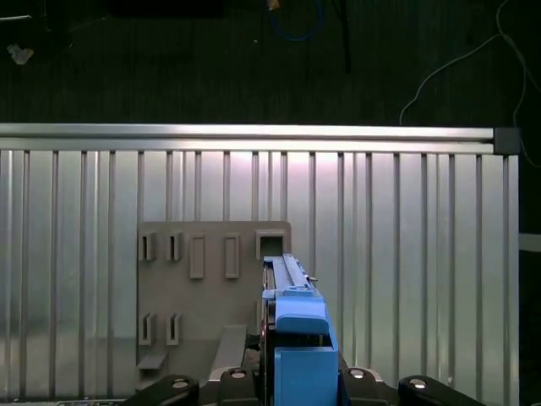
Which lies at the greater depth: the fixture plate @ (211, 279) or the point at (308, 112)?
the point at (308, 112)
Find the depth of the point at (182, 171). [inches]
approximately 18.1 in
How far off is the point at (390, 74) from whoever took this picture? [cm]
approximately 124.5 cm
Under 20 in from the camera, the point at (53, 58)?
no
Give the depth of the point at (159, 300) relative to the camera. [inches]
approximately 17.7 in
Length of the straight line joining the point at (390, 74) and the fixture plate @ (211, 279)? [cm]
approximately 112.5 cm
